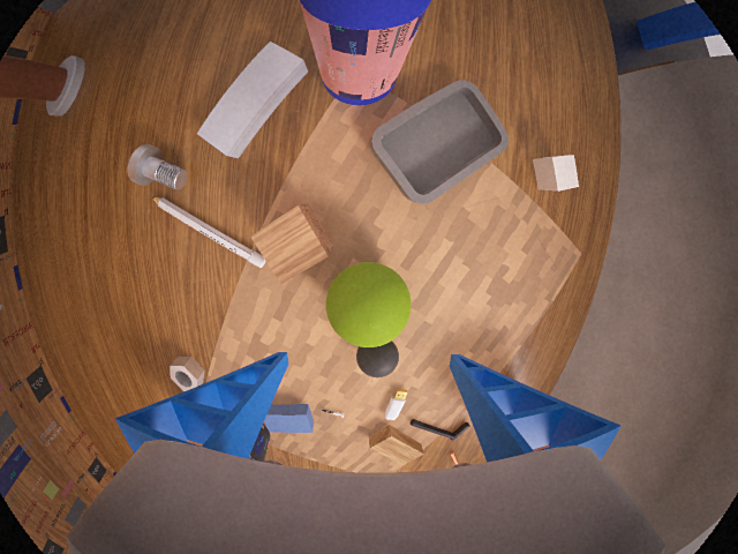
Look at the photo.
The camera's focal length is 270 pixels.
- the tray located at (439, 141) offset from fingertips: Right: 0.06 m, up: 0.13 m, forward: 0.11 m.
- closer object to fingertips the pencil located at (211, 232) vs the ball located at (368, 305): The ball.
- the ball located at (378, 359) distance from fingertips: 0.11 m.
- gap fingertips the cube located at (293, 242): 0.10 m.
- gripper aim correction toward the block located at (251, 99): Left: 0.09 m, up: 0.16 m.
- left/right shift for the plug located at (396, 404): Right: 0.03 m.
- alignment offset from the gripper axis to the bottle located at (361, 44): Left: 0.00 m, up: 0.15 m.
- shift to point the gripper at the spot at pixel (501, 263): Right: 0.13 m, up: 0.03 m.
